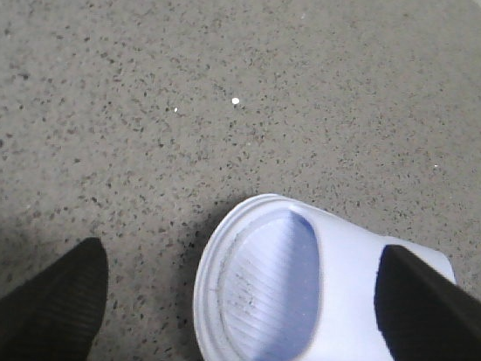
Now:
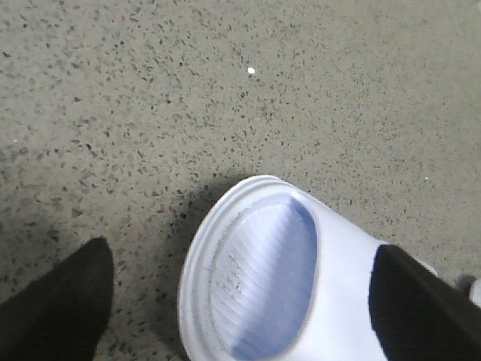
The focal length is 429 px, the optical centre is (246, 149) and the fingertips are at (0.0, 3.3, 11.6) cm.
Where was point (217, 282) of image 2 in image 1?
[229, 301]
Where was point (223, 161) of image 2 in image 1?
[222, 188]
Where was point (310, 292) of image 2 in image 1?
[317, 298]
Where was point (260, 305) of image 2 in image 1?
[278, 316]
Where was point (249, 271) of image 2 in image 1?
[260, 286]
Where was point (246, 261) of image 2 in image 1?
[256, 277]
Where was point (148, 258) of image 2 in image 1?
[165, 289]
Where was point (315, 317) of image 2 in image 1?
[325, 320]
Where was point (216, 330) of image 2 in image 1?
[233, 345]
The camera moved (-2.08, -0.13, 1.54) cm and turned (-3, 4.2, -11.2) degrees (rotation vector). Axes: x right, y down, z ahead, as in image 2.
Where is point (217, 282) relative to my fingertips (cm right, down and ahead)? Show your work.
Same point in image 1: (229, 301)
Lens distortion: small
Without the rotation = (229, 301) rotated by (3, -4.2, 11.2) degrees = (171, 268)
Shift in x = 171 - 217 = -46 px
Pixels from centre = 171 - 246 = -75 px
Depth = (focal length × move right - pixels from centre × move ahead) / shift = (429 × (-2.08) - (-75) × 1.54) / (-46) = (-892.32 - (-115.5)) / (-46) = -776.82 / (-46) = 16.9 cm
Right of the camera = (x - centre x) × depth / focal length = (217 - 246) × 16.9 / 429 = -1.1 cm
Down from the camera = (y - centre y) × depth / focal length = (282 - 149) × 16.9 / 429 = 5.2 cm
From the fingertips = (right, down, depth) - fingertips = (-1.1, 5.2, 16.9) - (0.0, 3.3, 11.6) = (-1.1, 1.9, 5.3) cm
If I closed now, would that point be between the fingertips? no
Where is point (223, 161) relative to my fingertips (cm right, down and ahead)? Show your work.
Same point in image 1: (222, 188)
Lens distortion: small
Without the rotation = (222, 188) rotated by (3, -4.2, 11.2) degrees = (186, 157)
Shift in x = 186 - 223 = -37 px
Pixels from centre = 186 - 246 = -60 px
Depth = (focal length × move right - pixels from centre × move ahead) / shift = (429 × (-2.08) - (-60) × 1.54) / (-37) = (-892.32 - (-92.4)) / (-37) = -799.92 / (-37) = 21.6 cm
Right of the camera = (x - centre x) × depth / focal length = (223 - 246) × 21.6 / 429 = -1.2 cm
Down from the camera = (y - centre y) × depth / focal length = (161 - 149) × 21.6 / 429 = 0.6 cm
From the fingertips = (right, down, depth) - fingertips = (-1.2, 0.6, 21.6) - (0.0, 3.3, 11.6) = (-1.2, -2.7, 10.0) cm
If I closed now, would that point be between the fingertips? no
